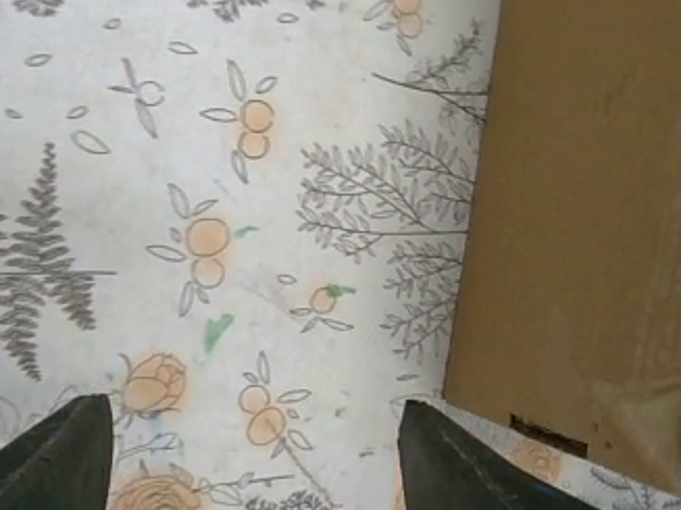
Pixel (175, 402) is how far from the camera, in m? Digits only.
0.228

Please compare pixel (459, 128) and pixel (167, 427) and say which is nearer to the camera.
pixel (167, 427)

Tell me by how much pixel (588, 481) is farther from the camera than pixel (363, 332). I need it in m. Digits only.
0.063

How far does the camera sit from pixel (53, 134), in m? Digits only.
0.203

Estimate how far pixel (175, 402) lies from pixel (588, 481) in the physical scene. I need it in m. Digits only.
0.178

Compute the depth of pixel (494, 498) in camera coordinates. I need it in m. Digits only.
0.097

